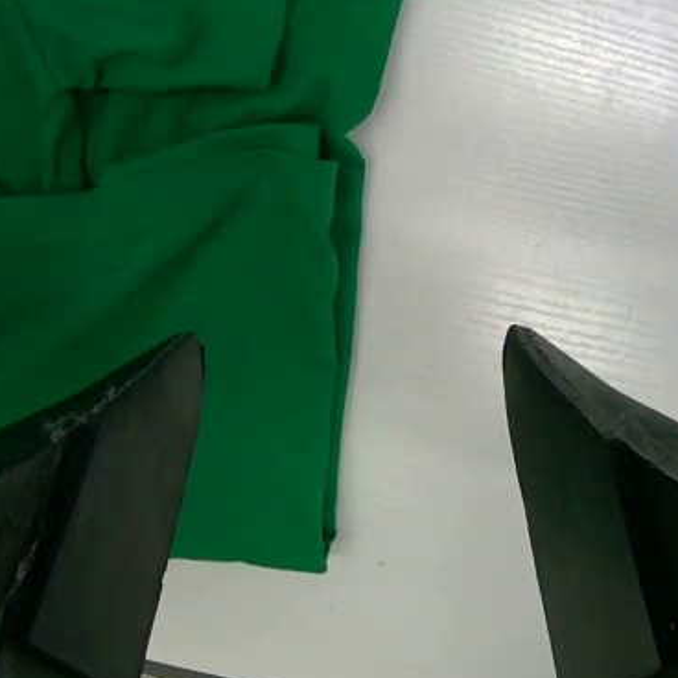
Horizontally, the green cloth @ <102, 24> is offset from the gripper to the left.
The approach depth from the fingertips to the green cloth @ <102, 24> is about 14.1 centimeters.
